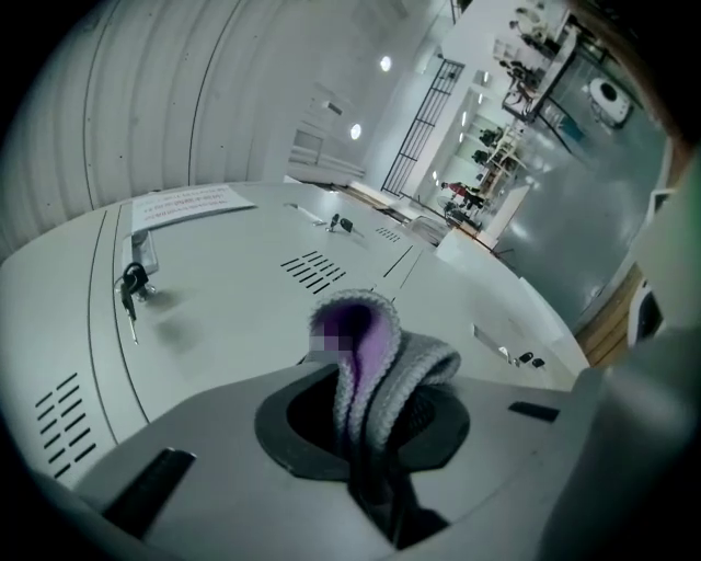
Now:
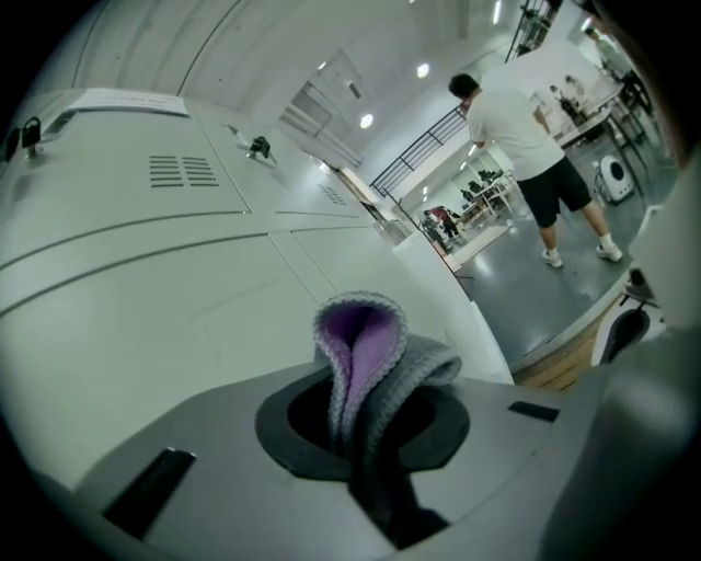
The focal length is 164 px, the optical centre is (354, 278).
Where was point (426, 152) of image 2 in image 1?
[422, 139]
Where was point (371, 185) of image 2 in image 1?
[383, 189]
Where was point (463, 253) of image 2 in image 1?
[495, 226]
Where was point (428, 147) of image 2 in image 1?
[422, 133]
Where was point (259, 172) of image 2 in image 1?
[349, 245]
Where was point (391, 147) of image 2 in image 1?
[388, 146]
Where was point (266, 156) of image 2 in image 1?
[349, 230]
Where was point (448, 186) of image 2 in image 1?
[455, 162]
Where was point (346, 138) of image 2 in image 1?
[343, 154]
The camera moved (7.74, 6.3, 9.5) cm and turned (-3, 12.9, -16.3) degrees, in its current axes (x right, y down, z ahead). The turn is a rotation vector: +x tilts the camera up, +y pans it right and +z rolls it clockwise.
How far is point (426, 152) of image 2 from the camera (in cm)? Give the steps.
Same point in image 1: (422, 139)
Lens distortion: too large to triangulate
Estimated depth ≈ 462.1 cm
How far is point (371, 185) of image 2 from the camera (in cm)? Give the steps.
Same point in image 1: (383, 189)
Lens distortion: too large to triangulate
Estimated depth ≈ 563.9 cm
